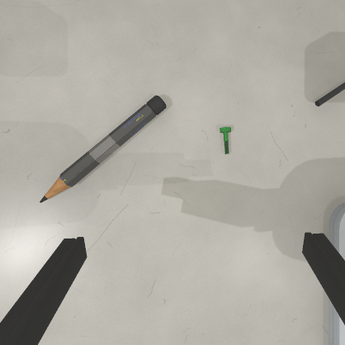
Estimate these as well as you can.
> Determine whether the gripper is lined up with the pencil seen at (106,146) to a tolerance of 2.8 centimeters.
no
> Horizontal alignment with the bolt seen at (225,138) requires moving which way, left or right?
Going by the photo, right.
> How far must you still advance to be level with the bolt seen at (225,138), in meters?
It's 0.074 meters.
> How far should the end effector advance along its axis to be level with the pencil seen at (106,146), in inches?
2.4 inches in the pointing direction.
